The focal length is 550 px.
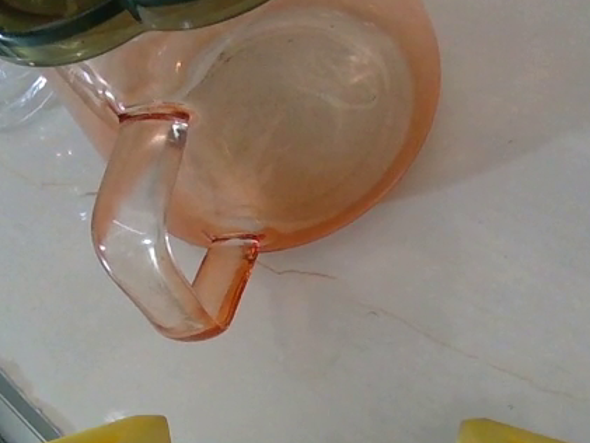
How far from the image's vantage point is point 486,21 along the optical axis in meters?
0.17

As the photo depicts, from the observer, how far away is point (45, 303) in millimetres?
183

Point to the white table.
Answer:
[533,262]

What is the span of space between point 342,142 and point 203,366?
7.8 centimetres

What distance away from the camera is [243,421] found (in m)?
0.15

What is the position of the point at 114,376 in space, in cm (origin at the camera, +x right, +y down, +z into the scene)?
(-5.5, 4.7, 16.6)

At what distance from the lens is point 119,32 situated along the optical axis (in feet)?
0.29

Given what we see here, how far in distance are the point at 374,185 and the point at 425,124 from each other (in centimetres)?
2.4

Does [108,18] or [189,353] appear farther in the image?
[189,353]

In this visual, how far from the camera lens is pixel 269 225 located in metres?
0.16

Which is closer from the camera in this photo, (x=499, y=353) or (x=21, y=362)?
(x=499, y=353)

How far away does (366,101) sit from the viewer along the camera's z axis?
0.561ft

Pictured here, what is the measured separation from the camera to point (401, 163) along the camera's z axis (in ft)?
0.53

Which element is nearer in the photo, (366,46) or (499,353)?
(499,353)

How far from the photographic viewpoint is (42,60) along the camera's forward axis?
9.2 centimetres

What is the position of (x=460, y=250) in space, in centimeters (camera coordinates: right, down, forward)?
(4.5, 0.8, 14.9)

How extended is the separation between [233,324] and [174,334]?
51 mm

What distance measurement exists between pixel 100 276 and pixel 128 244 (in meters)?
0.09
